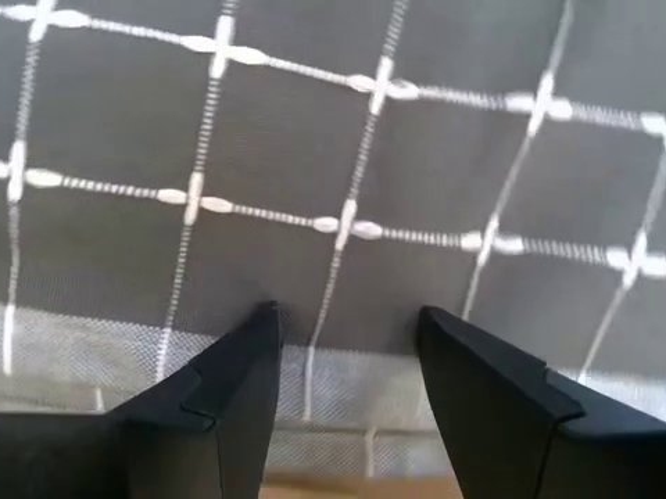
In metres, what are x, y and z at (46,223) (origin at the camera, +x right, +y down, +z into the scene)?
(-0.064, -0.006, 0.094)

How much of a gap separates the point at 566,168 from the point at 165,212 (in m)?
0.09

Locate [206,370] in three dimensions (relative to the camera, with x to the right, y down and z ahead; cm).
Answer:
(-2.1, 2.0, 7.1)

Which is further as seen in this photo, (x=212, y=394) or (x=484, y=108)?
(x=484, y=108)

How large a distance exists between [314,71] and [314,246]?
1.49 inches

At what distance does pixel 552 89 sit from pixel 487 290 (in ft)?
0.15

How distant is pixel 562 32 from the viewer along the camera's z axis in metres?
0.10

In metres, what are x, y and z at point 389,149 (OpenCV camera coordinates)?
(0.012, -0.022, 0.101)

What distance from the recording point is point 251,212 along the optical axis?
0.10m

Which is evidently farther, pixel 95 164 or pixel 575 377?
pixel 575 377

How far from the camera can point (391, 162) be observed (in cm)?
10.1

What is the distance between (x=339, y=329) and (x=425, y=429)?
1.35 inches

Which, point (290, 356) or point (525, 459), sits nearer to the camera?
point (525, 459)

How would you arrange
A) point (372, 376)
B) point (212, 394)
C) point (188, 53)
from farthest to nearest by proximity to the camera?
point (372, 376) → point (188, 53) → point (212, 394)

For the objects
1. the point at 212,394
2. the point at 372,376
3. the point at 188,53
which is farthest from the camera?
the point at 372,376

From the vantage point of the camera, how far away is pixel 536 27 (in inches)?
3.81

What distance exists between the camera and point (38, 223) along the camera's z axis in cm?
9.4

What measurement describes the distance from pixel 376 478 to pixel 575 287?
0.226 ft

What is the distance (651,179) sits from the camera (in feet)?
0.35

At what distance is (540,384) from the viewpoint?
0.07 m

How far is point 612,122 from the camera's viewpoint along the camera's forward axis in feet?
0.34

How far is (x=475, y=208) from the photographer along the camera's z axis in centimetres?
10.7
